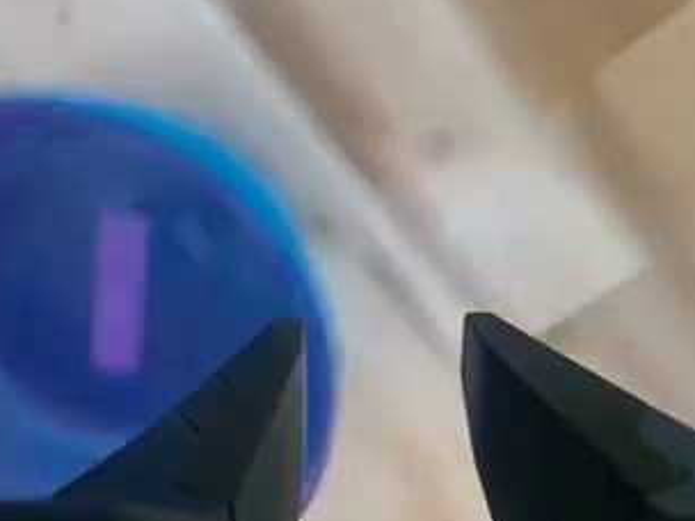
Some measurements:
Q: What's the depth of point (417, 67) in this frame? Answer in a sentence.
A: In this image, the depth of point (417, 67) is roughly 17.5 cm.
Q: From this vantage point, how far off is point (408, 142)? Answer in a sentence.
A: The camera is separated from point (408, 142) by 18.2 cm.
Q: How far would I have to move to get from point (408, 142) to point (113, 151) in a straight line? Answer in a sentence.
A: Measured in 3D, the distance from point (408, 142) to point (113, 151) is 7.3 cm.
